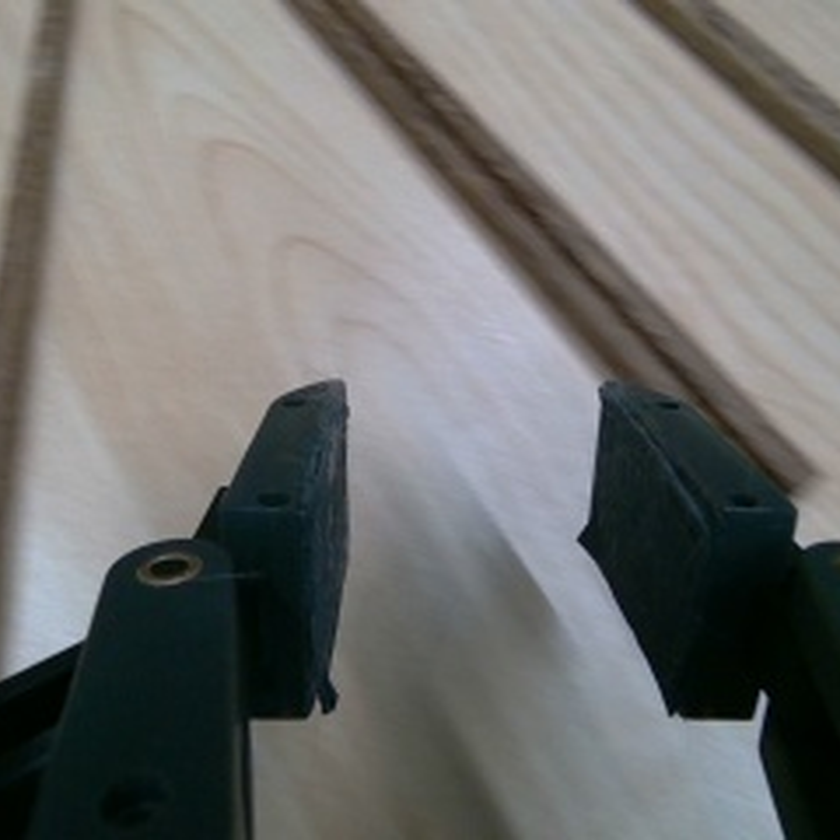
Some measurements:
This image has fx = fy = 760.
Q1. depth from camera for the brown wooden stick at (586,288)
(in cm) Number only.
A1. 14.7

